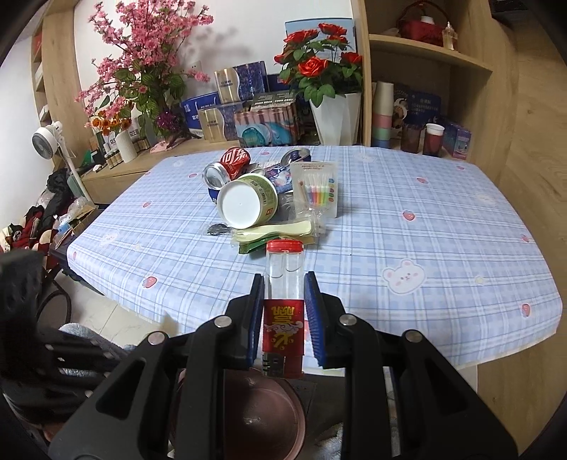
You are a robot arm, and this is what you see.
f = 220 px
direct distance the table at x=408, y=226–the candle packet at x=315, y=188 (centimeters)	17.6
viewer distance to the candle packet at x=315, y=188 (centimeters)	32.3
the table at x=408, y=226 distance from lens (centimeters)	33.3
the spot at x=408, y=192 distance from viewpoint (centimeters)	40.8
